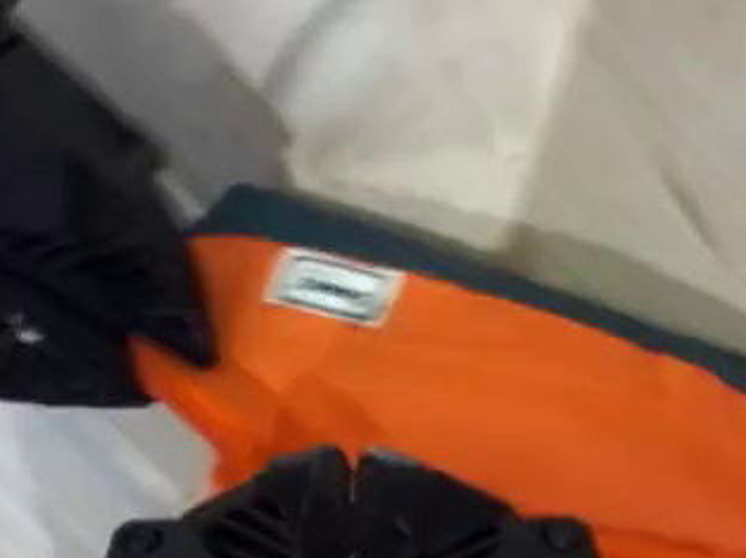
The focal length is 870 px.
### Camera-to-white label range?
0.267 metres.

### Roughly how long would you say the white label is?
0.038 metres.

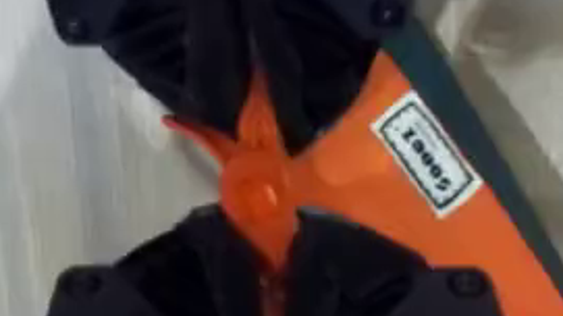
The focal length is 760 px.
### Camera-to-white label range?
0.233 metres.

